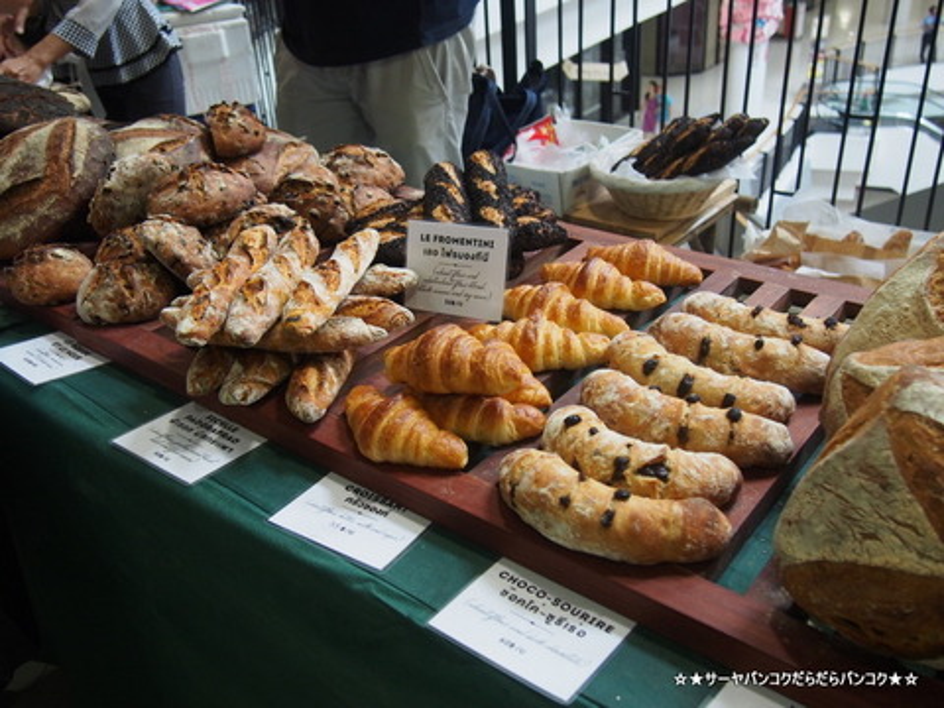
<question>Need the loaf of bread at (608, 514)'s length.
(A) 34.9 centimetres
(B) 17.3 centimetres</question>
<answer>(B) 17.3 centimetres</answer>
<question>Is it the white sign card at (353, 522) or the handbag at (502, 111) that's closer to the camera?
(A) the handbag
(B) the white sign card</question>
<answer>(B) the white sign card</answer>
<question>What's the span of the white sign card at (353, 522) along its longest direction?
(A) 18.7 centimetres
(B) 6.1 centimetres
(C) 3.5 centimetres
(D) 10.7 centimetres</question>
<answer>(D) 10.7 centimetres</answer>
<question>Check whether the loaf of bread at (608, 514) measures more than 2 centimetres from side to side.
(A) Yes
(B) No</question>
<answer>(A) Yes</answer>
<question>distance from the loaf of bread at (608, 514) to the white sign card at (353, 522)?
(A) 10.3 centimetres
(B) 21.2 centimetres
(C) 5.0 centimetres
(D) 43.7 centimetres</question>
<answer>(B) 21.2 centimetres</answer>
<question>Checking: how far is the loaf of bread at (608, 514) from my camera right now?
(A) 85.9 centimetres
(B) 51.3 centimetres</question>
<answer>(A) 85.9 centimetres</answer>
